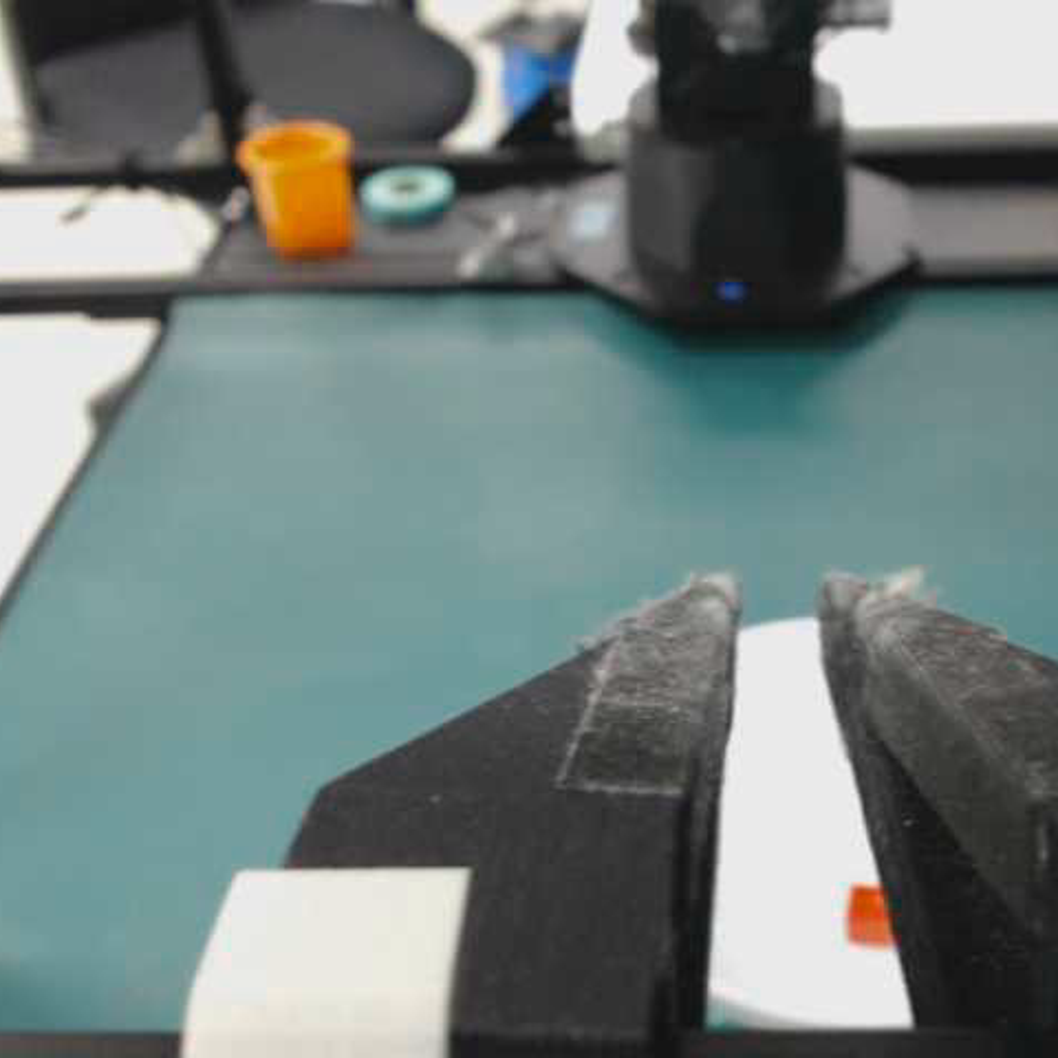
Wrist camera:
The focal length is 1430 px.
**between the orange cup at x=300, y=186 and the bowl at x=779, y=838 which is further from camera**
It's the orange cup.

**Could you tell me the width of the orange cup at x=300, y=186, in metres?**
Probably around 0.056 metres.

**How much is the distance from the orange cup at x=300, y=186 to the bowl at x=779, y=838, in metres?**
It's about 0.503 metres.

